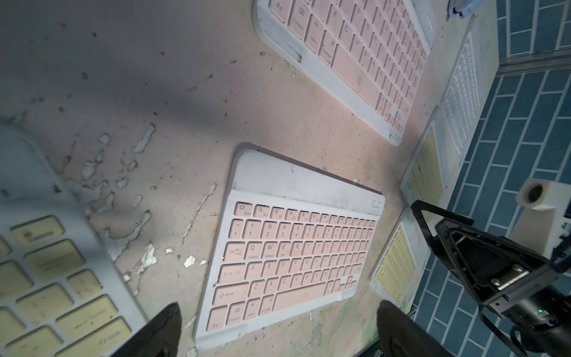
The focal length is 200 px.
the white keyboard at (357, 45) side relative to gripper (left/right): Right
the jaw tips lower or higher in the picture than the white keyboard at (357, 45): Lower
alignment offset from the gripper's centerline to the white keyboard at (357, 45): Right 0.069 m, up 0.115 m
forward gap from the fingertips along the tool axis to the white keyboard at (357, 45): 0.149 m
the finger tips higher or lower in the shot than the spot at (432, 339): Higher
